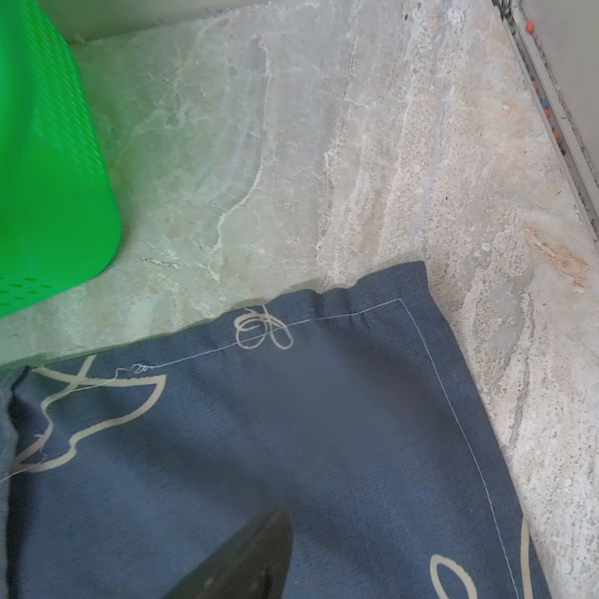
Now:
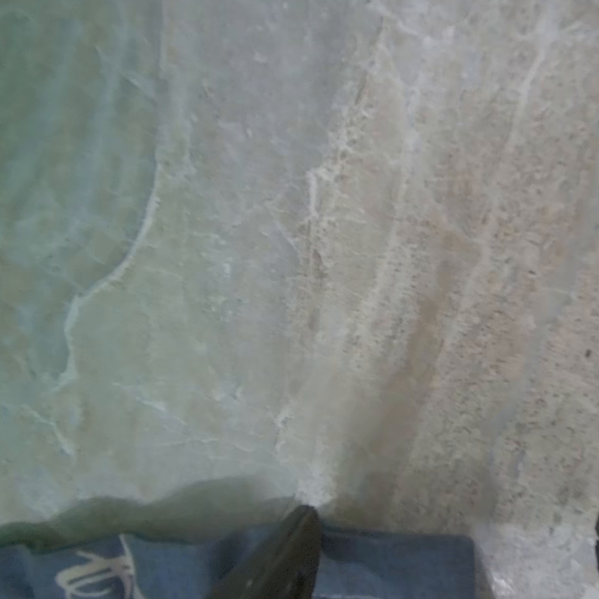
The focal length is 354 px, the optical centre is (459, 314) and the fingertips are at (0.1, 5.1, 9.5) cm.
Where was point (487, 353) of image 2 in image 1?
[405, 205]
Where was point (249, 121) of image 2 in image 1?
[299, 140]
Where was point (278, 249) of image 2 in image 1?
[313, 181]
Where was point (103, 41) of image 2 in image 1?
[240, 122]
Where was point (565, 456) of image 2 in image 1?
[445, 239]
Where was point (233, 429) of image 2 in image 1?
[295, 254]
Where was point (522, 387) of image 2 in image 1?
[421, 215]
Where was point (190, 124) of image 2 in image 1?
[275, 144]
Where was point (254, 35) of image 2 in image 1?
[300, 113]
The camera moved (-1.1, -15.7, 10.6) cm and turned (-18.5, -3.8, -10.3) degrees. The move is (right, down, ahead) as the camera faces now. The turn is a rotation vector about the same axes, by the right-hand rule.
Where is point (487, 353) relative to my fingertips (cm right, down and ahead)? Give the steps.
Same point in image 1: (405, 205)
Lens distortion: small
Without the rotation = (405, 205) rotated by (18.5, 3.8, 10.3) degrees = (457, 55)
Parallax in y = 55 - 353 = -298 px
Pixels from centre = 55 - 314 = -259 px
Depth = (focal length × move down - pixels from centre × move ahead) / parallax = (354 × (-15.7) - (-259) × 10.6) / (-298) = (-5557.8 - (-2745.4)) / (-298) = -2812.4 / (-298) = 9.4 cm
Right of the camera = (x - centre x) × depth / focal length = (487 - 459) × 9.4 / 354 = 0.7 cm
Down from the camera = (y - centre y) × depth / focal length = (353 - 314) × 9.4 / 354 = 1.0 cm
Offset = (right, down, depth) - fingertips = (0.7, 1.0, 9.4) - (0.1, 5.1, 9.5) = (0.6, -4.1, -0.1) cm
Between the fingers? no
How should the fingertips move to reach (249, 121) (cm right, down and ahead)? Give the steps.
Same point in image 1: (299, 140)
Lens distortion: small, but non-square pixels can throw off triangulation
Depth by eye ≈ 9.9 cm
Right of the camera ≈ -5.9 cm
Down from the camera ≈ -5.1 cm
Offset = (right, down, depth) - fingertips = (-5.9, -5.1, 9.9) - (0.1, 5.1, 9.5) = (-6.0, -10.2, 0.4) cm
Between the fingers? no
